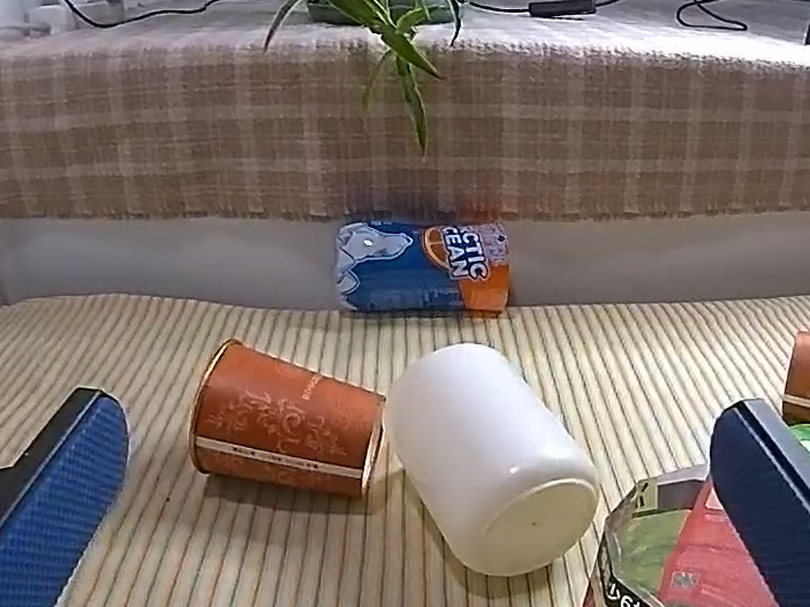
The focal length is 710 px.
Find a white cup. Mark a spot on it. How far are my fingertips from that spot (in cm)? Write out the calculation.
Where the fingertips would meet: at (412, 387), depth: about 13.1 cm
White cup: at (496, 467), depth: about 27.0 cm
Forward = object depth - fingertip depth = 27.0 - 13.1 = 13.9 cm
Right of the fingertips: about 3.3 cm
Down from the fingertips: about 7.1 cm
Straight-line distance = sqrt(forward^2 + right^2 + down^2) = sqrt(13.9^2 + 3.3^2 + 7.1^2) = 16.0 cm
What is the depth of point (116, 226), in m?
0.531
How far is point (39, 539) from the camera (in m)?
0.075
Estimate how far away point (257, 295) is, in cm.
54.6
